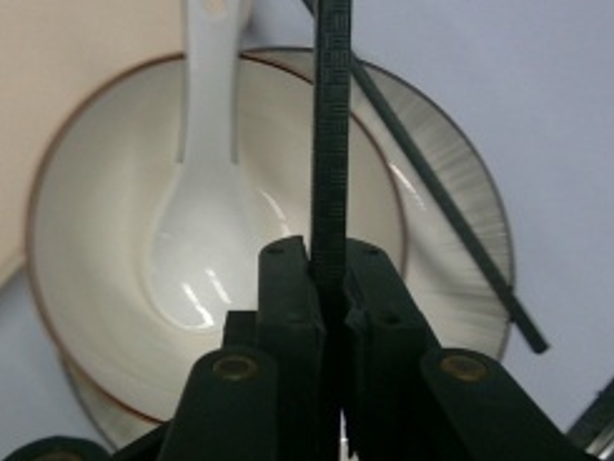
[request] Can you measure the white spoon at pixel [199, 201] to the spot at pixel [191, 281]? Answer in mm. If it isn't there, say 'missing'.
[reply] 32
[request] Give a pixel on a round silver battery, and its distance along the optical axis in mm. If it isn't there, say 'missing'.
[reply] missing
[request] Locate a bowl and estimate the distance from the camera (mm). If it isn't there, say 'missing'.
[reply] [106, 261], 188 mm
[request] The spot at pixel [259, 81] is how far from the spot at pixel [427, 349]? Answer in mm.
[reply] 116
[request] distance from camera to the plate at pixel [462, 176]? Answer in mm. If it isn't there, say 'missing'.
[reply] 227
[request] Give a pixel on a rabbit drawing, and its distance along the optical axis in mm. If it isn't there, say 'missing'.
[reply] missing
